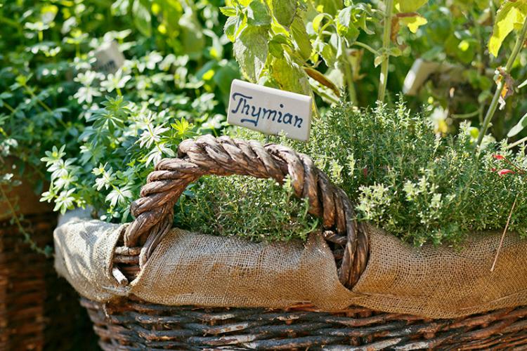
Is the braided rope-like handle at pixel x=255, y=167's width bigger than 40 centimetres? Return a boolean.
False

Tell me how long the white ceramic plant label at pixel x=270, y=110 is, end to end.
Around 7.9 centimetres long.

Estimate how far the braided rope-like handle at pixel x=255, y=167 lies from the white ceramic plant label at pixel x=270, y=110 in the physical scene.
It's about 8.9 centimetres.

